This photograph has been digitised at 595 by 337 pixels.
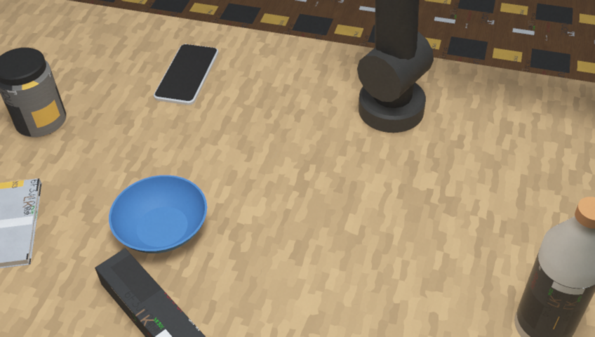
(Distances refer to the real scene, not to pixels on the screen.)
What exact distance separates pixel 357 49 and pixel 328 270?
46.1 cm

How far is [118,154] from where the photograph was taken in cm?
108.4

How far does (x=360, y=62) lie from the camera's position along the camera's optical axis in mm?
1047

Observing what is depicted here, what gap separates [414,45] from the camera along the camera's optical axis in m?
1.019

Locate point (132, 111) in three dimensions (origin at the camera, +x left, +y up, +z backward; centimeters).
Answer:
(26.3, 9.1, -114.9)

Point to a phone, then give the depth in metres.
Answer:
(186,74), 1.194 metres

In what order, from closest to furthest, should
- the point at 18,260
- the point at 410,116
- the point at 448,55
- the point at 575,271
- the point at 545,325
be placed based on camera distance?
the point at 575,271, the point at 545,325, the point at 18,260, the point at 410,116, the point at 448,55

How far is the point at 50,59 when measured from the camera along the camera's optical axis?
48.97 inches

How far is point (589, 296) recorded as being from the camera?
773 mm

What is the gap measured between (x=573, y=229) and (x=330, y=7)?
1973mm

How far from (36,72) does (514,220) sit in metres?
0.703

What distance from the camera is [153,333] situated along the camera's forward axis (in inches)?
32.76

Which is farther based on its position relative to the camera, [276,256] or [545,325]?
[276,256]

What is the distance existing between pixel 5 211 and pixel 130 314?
267 mm

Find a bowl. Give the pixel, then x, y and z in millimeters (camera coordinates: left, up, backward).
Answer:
(158, 213), at (193, -63, -999)

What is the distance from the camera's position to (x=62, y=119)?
1.119 metres

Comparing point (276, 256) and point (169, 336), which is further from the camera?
point (276, 256)

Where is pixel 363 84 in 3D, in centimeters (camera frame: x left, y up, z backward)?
(-9.8, 12.4, -107.1)

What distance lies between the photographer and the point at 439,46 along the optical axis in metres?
2.419
